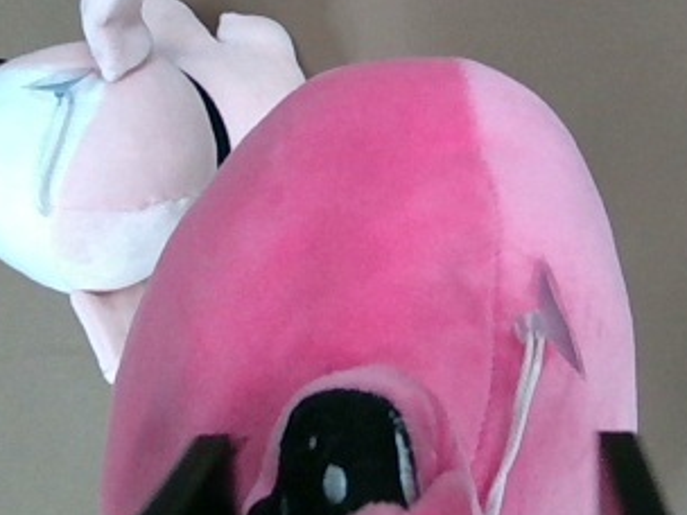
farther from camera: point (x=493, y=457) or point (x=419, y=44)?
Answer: Point (x=419, y=44)
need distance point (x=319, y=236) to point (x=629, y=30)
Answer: 35.0 cm
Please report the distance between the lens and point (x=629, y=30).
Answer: 46.1 cm
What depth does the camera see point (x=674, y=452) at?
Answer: 59.2 cm
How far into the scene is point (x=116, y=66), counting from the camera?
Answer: 34.5 cm
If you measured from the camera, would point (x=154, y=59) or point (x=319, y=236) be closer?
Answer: Point (x=319, y=236)
